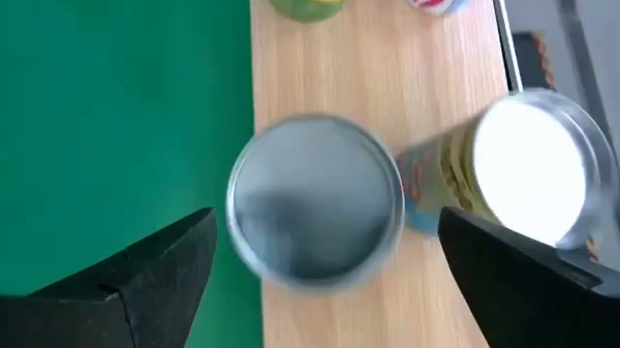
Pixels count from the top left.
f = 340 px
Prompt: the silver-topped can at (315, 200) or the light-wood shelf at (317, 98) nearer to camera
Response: silver-topped can

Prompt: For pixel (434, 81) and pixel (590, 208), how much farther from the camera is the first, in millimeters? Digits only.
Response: 112

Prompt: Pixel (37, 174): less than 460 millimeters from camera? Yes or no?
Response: Yes

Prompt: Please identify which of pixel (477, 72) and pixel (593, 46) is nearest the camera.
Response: pixel (477, 72)

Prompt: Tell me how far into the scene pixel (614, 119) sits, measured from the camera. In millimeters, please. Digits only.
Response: 1451

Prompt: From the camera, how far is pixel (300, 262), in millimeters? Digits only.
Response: 126

